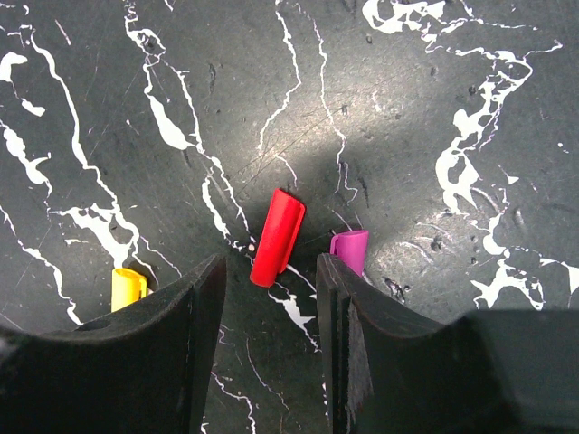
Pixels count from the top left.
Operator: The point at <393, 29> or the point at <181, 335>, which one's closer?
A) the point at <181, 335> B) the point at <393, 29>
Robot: A
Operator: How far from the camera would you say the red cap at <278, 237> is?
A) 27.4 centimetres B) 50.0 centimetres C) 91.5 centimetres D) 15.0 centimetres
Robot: D
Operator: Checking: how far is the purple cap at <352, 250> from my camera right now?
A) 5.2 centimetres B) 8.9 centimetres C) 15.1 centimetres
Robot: C
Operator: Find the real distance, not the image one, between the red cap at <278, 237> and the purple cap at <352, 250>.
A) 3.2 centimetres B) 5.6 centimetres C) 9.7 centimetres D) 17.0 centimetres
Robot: A
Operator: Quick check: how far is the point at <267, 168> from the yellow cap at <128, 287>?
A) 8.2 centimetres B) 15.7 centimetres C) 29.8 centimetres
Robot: A
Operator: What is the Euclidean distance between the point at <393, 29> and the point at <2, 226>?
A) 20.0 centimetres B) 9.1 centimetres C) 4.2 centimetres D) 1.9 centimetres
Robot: A
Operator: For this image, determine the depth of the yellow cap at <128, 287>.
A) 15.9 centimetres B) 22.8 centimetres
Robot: A
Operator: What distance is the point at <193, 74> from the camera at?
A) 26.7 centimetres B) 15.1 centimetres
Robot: B
